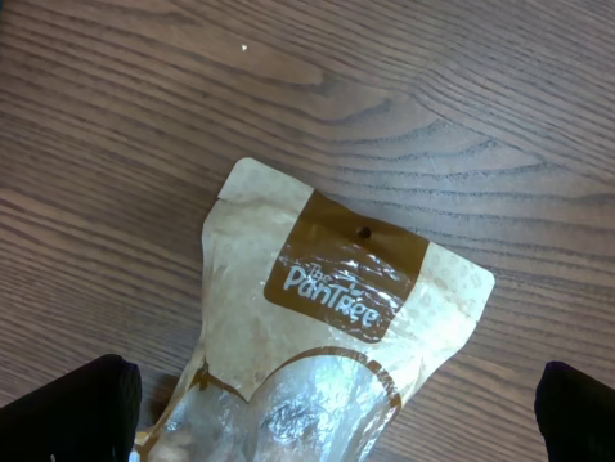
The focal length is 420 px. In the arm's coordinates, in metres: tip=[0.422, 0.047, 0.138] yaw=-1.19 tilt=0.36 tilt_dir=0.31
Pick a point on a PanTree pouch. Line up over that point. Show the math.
PanTree pouch: at (342, 303)
Where the gripper would land: (326, 275)
Error right in the picture ≈ 0.008 m
Error up in the picture ≈ -0.015 m
Picture right, in the arm's axes = (cos(yaw), sin(yaw)) = (cos(-1.19), sin(-1.19)) = (0.372, -0.928)
Picture up, in the arm's axes = (-sin(yaw), cos(yaw)) = (0.928, 0.372)
Move = error right × picture right + error up × picture up = 0.008 × (0.372, -0.928) + (-0.015) × (0.928, 0.372) = (-0.011, -0.013) m
Goal = tip + move = (0.422, 0.047) + (-0.011, -0.013) = (0.411, 0.034) m
Distance to move = √((-0.011)² + (-0.013)²) = 0.017 m
Lined up already (within 0.02 m)? 0.017 < 0.02, so yes
